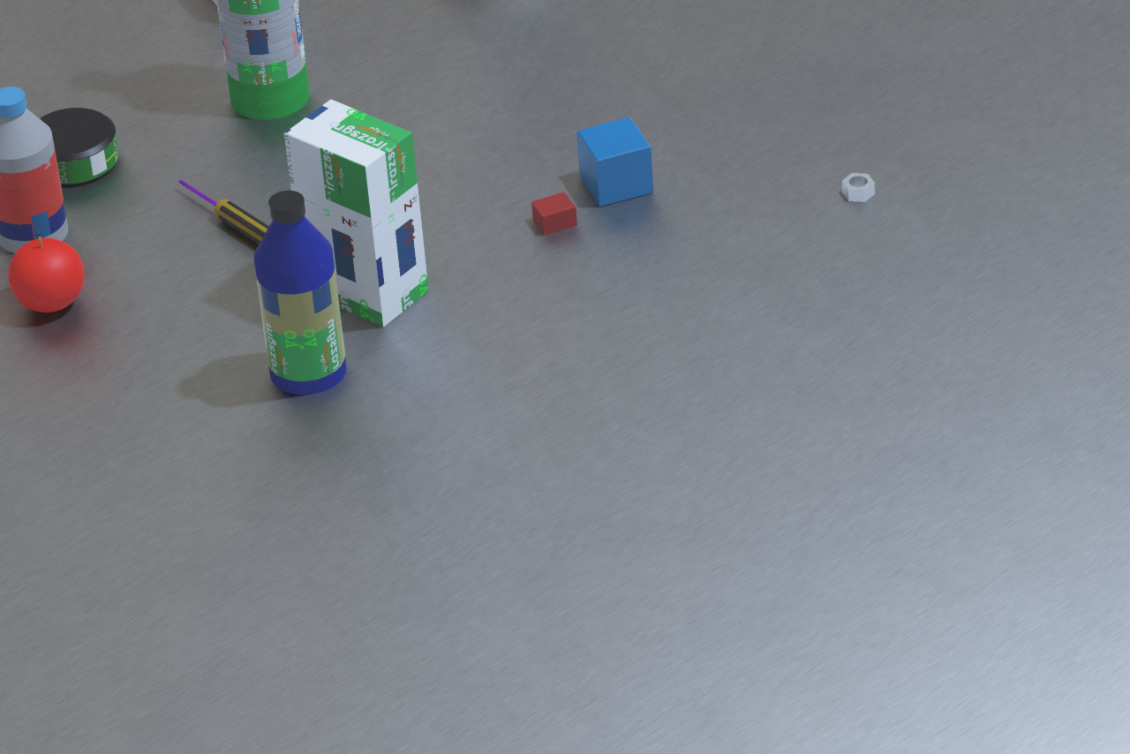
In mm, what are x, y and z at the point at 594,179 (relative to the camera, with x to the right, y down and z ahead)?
(27, -179, 3542)

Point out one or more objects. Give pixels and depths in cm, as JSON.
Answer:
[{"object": "can", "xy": [82, 144], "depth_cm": 361.8}, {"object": "block", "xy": [554, 213], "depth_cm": 351.3}]

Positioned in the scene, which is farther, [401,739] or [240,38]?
[240,38]

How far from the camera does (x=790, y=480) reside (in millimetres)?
3231

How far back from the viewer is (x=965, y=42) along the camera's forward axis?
372.4 cm

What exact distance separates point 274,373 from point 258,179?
0.314 meters

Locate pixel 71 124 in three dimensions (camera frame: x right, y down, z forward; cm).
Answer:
(-46.2, -23.6, 364.4)

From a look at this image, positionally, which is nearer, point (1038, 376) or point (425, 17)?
point (1038, 376)

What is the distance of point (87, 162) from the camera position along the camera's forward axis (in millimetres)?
3613

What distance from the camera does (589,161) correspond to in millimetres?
3542

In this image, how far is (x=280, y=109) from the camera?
3689 mm

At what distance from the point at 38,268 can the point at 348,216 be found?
28.6 centimetres

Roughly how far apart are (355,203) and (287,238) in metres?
0.102

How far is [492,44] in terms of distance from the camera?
3.771 meters

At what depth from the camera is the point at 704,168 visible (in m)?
3.588

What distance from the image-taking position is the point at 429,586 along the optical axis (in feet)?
10.350

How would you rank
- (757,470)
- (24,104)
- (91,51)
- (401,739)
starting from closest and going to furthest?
(401,739), (757,470), (24,104), (91,51)

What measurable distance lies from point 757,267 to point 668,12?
0.426 m
